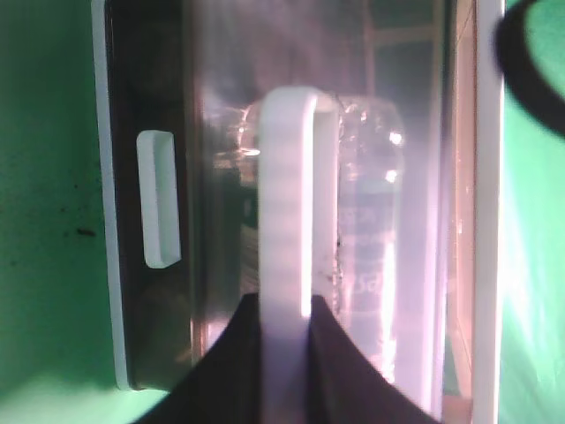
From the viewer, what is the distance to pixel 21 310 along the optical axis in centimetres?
28.2

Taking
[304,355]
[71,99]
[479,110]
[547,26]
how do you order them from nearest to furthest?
[304,355] → [479,110] → [71,99] → [547,26]

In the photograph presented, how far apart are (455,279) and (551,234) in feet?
0.79

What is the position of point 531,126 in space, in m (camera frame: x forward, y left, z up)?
(0.450, -0.255, 0.071)

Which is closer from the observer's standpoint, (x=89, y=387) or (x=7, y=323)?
(x=7, y=323)

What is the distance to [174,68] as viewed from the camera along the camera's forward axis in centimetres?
33.8

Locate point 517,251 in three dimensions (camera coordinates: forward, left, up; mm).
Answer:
(468, -250, -59)

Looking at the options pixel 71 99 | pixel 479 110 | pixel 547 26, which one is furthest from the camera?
pixel 547 26

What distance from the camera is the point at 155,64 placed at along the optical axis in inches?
13.50

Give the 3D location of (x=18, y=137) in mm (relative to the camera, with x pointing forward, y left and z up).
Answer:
(286, 174, 38)

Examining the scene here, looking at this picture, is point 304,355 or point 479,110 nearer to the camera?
point 304,355

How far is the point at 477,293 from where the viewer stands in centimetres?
27.5

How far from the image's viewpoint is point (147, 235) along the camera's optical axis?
1.036 feet

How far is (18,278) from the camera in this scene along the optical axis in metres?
0.28

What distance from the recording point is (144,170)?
316 millimetres

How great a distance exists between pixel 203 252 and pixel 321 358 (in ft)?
0.87

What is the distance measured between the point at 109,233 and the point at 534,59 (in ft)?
1.45

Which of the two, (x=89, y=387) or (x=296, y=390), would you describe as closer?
(x=296, y=390)

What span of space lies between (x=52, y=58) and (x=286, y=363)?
0.31m

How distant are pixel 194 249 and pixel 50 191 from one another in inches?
4.33

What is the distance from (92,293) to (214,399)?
1.024 ft

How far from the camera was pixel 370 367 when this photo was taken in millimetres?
81

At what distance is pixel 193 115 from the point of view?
33.5 cm
